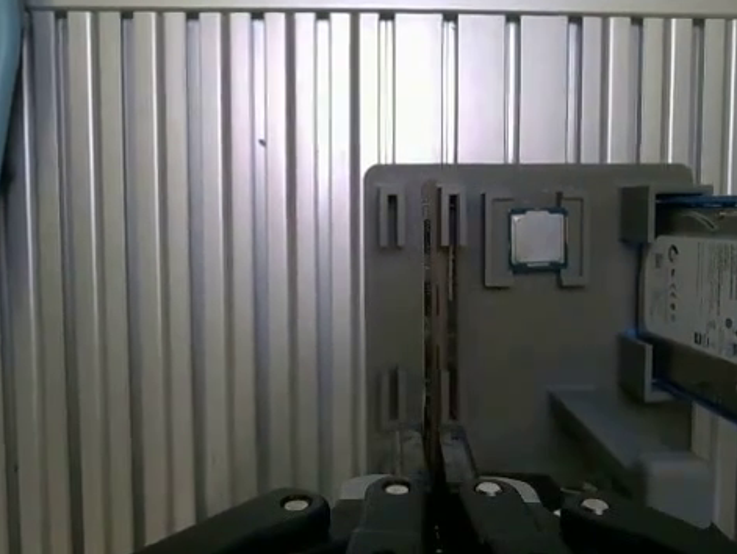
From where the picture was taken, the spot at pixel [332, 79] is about 375 millimeters away.
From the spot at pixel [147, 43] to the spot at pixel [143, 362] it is 196 millimeters.
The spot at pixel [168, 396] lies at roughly 395 millimeters from the camera.
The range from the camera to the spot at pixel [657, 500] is 254 millimeters.
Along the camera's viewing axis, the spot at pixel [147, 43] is 372 millimeters out.
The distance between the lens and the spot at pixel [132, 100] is 376 millimeters.
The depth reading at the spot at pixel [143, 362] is 392 millimeters.
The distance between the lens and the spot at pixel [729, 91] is 379 millimeters.
